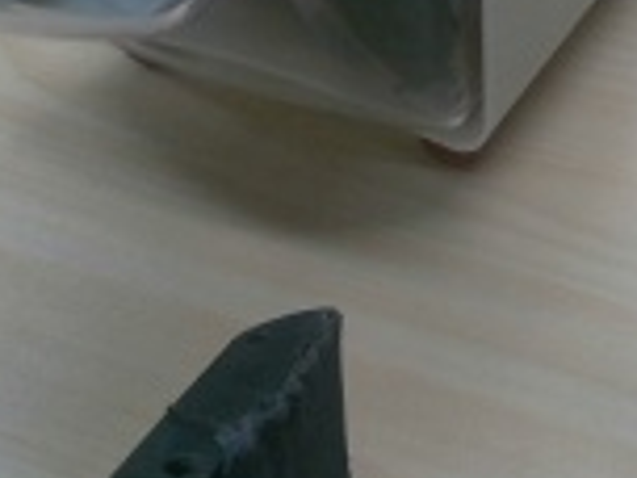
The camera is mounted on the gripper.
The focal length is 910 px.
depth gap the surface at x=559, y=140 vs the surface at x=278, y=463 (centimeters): 13.8
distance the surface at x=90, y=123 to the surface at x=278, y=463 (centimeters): 18.3
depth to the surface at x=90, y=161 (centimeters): 24.0
